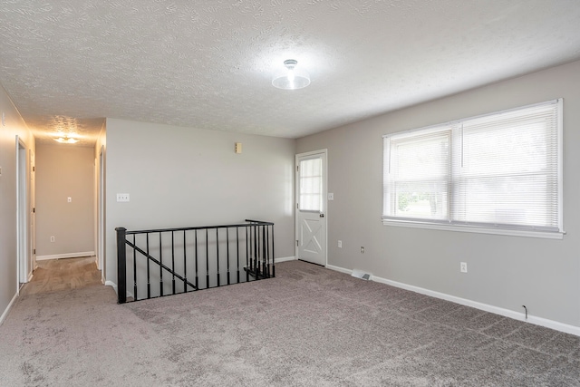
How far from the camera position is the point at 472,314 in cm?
335

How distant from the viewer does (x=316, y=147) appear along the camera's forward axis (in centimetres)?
596

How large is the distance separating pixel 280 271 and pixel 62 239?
5.05 meters

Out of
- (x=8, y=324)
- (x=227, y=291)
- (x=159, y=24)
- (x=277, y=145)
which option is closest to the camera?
(x=159, y=24)

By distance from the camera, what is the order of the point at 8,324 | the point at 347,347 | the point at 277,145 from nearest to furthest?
the point at 347,347, the point at 8,324, the point at 277,145

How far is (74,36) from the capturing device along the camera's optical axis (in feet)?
7.50

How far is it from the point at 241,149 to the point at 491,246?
4135 millimetres

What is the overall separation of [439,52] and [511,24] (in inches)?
20.3

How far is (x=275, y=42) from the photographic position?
242 centimetres

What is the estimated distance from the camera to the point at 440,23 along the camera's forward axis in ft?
7.19

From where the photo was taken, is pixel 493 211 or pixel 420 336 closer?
pixel 420 336

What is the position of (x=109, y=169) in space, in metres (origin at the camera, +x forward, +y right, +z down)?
(4.64, -2.63, -0.34)

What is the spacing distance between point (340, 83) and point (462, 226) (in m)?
2.15

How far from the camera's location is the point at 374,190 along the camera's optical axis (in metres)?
4.79

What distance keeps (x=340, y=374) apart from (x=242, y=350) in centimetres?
83

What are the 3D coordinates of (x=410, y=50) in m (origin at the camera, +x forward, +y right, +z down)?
(2.60, 0.98, -1.17)

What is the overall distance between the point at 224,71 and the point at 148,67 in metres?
0.67

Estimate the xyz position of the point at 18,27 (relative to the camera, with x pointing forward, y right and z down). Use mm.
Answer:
(2152, -1831, -1119)

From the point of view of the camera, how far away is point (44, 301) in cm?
389

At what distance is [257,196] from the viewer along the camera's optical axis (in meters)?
6.07

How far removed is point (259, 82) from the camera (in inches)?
129

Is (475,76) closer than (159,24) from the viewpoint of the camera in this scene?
No

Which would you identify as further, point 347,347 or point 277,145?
point 277,145
